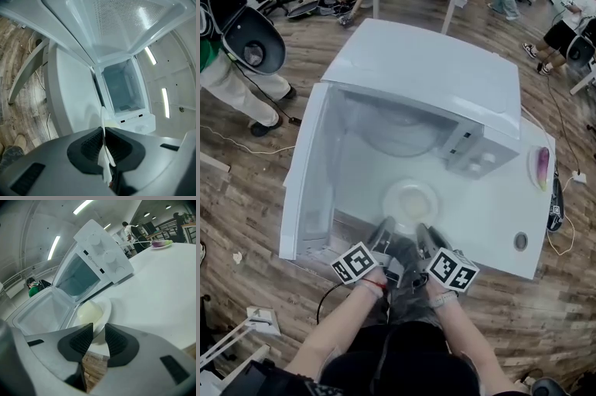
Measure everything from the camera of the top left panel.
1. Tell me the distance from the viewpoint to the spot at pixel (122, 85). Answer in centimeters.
52.1 cm
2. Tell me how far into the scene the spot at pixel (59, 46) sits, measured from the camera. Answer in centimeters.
7.4 cm
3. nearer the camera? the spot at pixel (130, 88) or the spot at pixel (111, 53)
the spot at pixel (111, 53)
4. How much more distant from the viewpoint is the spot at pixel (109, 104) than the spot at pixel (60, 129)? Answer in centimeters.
22.2 cm
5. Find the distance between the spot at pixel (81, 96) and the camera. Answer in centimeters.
13.5 cm
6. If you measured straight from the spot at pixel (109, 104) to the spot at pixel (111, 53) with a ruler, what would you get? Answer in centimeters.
22.7 cm
